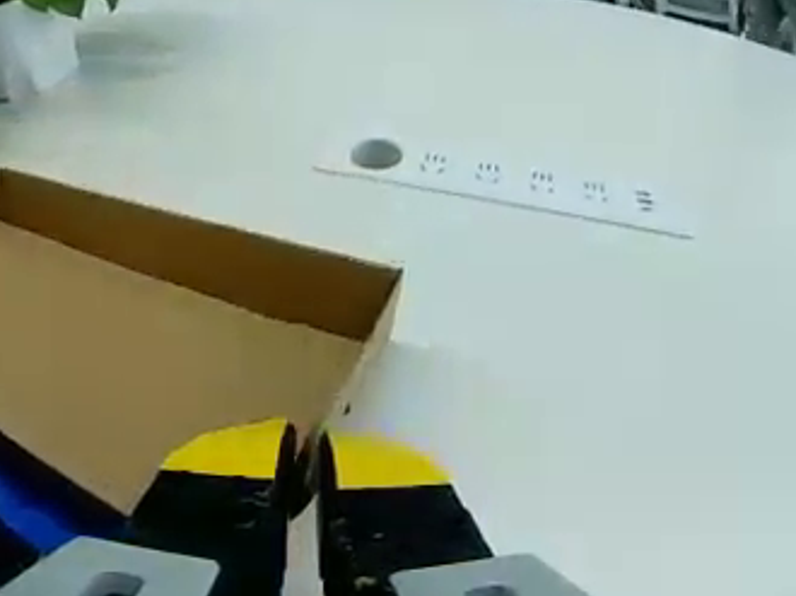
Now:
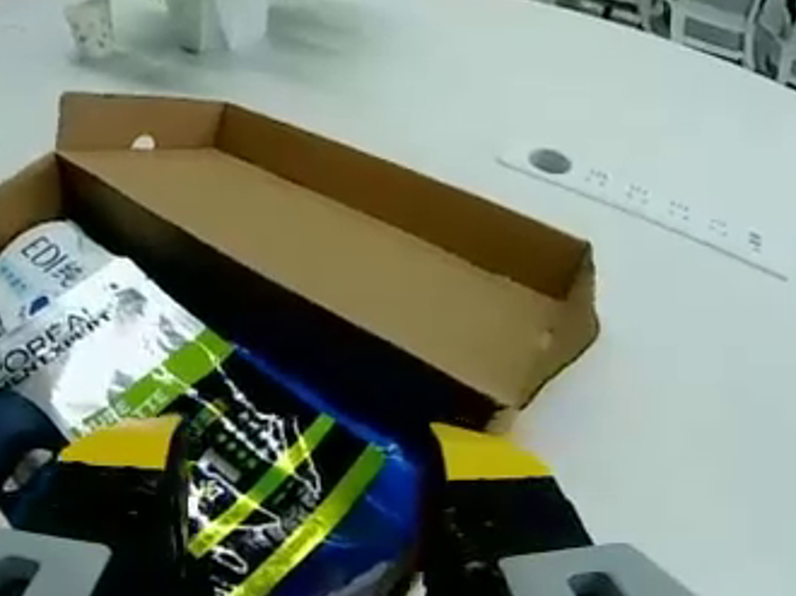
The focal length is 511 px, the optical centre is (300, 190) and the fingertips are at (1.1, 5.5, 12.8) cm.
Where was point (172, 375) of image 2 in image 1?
out of view
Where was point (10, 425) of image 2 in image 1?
out of view
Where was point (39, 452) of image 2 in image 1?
out of view
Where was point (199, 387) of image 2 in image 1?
out of view
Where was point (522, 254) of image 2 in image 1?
[321, 296]
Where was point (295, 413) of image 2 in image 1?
[16, 556]
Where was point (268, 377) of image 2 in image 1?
out of view
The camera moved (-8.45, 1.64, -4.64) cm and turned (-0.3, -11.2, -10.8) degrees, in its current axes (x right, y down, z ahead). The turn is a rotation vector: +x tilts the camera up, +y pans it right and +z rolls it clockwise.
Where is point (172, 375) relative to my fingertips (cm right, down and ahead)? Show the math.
Match in image 1: out of view, so can't triangulate
Depth by eye: about 19.0 cm
Right of the camera: about -5.1 cm
Down from the camera: about 7.4 cm
Offset = (right, down, depth) - fingertips = (-5.1, 7.4, 19.0) - (1.1, 5.5, 12.8) = (-6.2, 1.9, 6.2) cm
If I closed now, would that point be between the fingertips? no
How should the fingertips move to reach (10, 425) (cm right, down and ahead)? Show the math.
Match in image 1: out of view, so can't triangulate
Depth by eye: about 16.2 cm
Right of the camera: about -11.4 cm
Down from the camera: about 9.3 cm
Offset = (right, down, depth) - fingertips = (-11.4, 9.3, 16.2) - (1.1, 5.5, 12.8) = (-12.5, 3.8, 3.4) cm
If I closed now, would that point be between the fingertips? no
